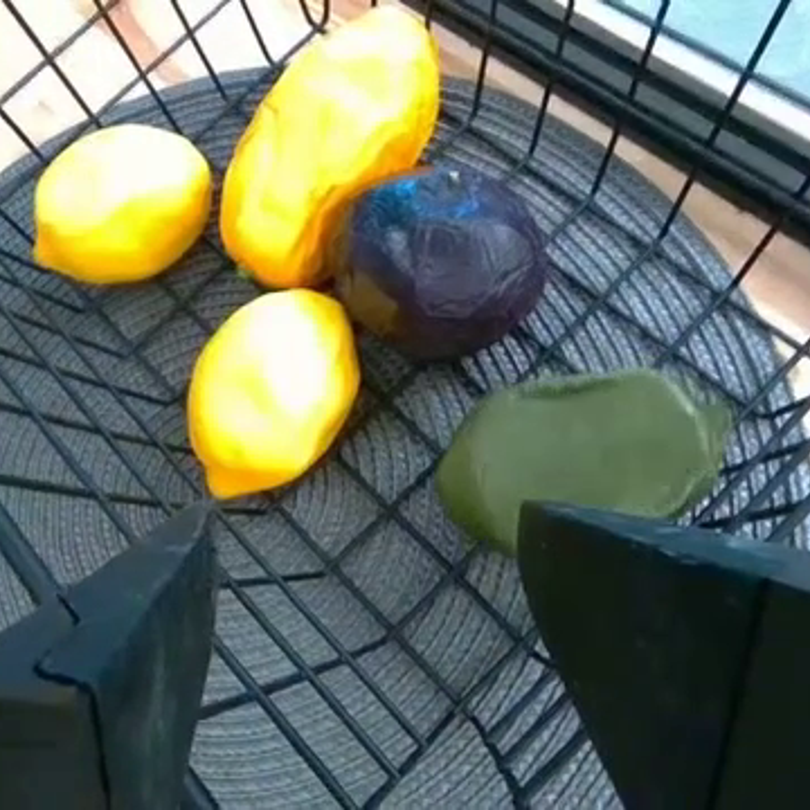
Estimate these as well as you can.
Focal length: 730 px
To increase the gap between the green avocado and the yellow lemon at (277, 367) by moving only the green avocado, do I sweep it right or left in the image?
right
Pulling a blind down over this picture from the top, which disappears first: the purple fruit at (437, 244) or the yellow lemon?
the purple fruit
After a top-bottom mirror of this image, would the yellow lemon sit in the right or left half?
left
If the green avocado were pushed farther away from the gripper in the camera view, which side of the gripper would it end up on, right or left?
right
Measuring in pixels up from the bottom edge of the photo, is the green avocado at a greater height than the purple fruit at (437, 244)?
no
